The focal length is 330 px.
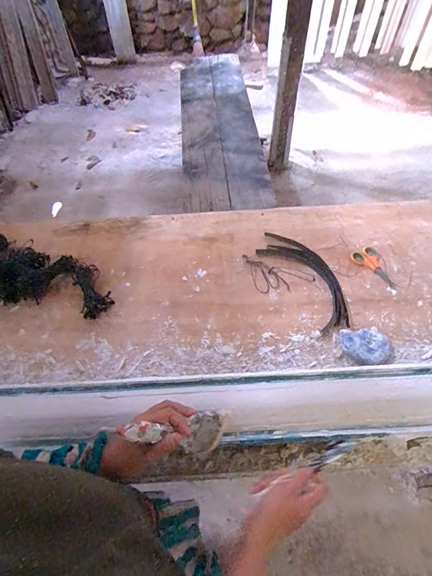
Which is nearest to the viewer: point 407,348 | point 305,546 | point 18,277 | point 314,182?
point 407,348

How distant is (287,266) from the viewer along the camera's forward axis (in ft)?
2.485

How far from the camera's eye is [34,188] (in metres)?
2.365

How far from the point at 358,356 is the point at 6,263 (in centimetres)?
76.8

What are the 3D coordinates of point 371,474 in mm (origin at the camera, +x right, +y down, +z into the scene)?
(562, 673, 1199)

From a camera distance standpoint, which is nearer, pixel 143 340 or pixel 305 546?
pixel 143 340

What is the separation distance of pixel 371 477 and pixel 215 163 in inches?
54.05

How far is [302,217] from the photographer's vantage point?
84.8 centimetres

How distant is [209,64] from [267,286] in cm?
187.0

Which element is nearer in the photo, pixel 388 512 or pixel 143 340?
pixel 143 340

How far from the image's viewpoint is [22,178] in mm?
2390

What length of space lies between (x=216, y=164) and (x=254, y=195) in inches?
11.43

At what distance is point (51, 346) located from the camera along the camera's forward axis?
0.661 meters

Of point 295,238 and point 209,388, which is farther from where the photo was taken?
point 295,238

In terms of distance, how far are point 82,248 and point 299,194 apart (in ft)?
5.262

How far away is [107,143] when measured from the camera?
262.3 centimetres

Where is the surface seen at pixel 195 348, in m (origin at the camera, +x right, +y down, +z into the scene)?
(-0.041, 0.118, 0.654)

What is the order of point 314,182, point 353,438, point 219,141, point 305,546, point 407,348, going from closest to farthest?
point 353,438
point 407,348
point 305,546
point 219,141
point 314,182

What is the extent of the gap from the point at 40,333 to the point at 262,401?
463 mm

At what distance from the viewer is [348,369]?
56.8cm

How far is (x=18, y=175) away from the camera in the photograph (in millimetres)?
2414

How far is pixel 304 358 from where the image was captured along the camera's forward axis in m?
0.632

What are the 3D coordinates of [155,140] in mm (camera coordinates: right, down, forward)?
(-458, -1113, 2518)
